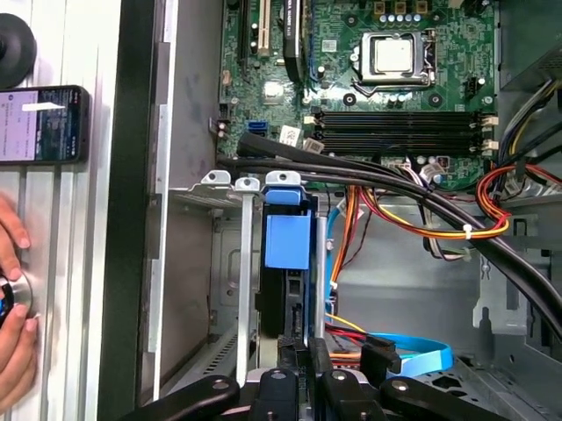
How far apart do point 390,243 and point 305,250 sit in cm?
17.4

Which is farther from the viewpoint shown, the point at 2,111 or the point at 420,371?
the point at 2,111

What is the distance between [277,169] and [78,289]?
254 mm

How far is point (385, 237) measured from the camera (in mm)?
322

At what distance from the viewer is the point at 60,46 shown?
14.43 inches

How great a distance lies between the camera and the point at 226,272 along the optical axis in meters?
0.329

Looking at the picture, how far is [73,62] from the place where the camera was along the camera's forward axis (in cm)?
36.4

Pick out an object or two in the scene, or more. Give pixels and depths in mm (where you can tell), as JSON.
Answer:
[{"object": "light-blue data cable", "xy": [414, 354]}, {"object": "phone", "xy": [42, 122], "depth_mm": 351}, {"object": "motherboard", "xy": [386, 97], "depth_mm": 311}, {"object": "disk", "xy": [286, 262], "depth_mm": 171}]

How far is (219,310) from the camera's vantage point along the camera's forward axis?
0.327 metres

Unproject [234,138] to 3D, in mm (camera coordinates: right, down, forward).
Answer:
(-44, -71, 323)

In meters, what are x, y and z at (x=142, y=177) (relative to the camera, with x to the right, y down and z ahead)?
(-0.066, -0.018, 0.164)

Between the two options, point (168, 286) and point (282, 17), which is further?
point (282, 17)

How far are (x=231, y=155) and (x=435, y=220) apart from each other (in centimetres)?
18.3

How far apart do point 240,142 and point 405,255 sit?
0.180 m

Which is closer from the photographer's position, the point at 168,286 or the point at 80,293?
the point at 168,286

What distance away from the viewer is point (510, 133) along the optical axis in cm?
28.9

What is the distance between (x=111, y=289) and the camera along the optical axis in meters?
0.162

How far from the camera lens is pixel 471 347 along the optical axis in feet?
1.010
